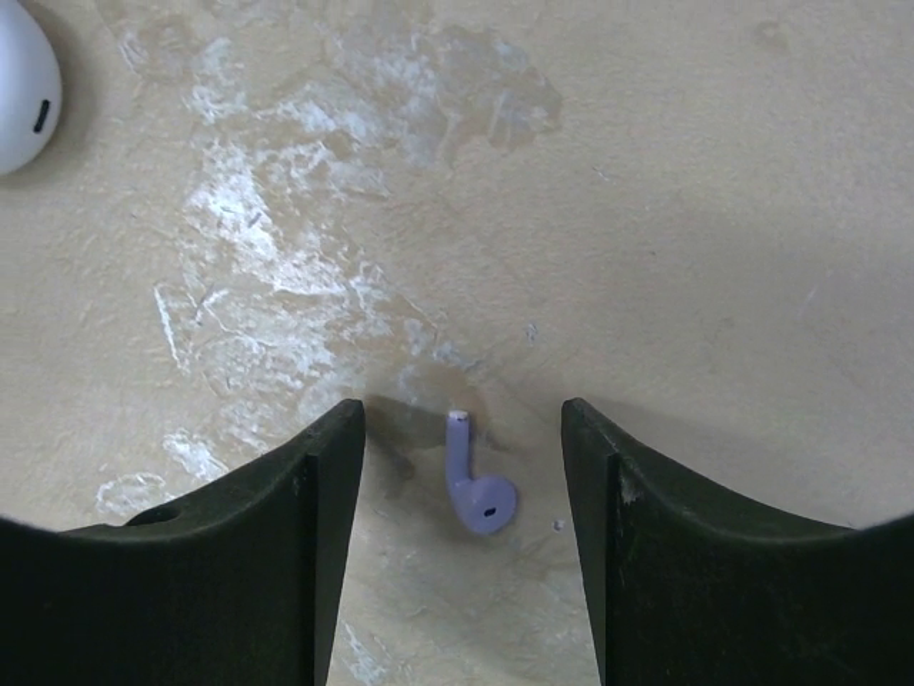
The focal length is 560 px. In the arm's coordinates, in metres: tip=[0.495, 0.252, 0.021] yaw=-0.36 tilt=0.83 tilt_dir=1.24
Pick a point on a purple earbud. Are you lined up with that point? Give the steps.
Purple earbud: pixel (483, 500)
Going straight down, the gripper lands at: (463, 407)
Gap right in the picture ≈ 0.005 m
Gap up in the picture ≈ -0.027 m
Picture right, in the arm's axes = (cos(yaw), sin(yaw)) = (cos(-0.36), sin(-0.36)) = (0.936, -0.352)
Picture up, in the arm's axes = (-sin(yaw), cos(yaw)) = (0.352, 0.936)
Move = gap right × picture right + gap up × picture up = 0.005 × (0.936, -0.352) + (-0.027) × (0.352, 0.936) = (-0.005, -0.027) m
New position = tip + move = (0.495, 0.252) + (-0.005, -0.027) = (0.490, 0.225) m
Length of the move = √((-0.005)² + (-0.027)²) = 0.027 m
Lined up (within 0.02 m)? 0.027 ≥ 0.02, so no
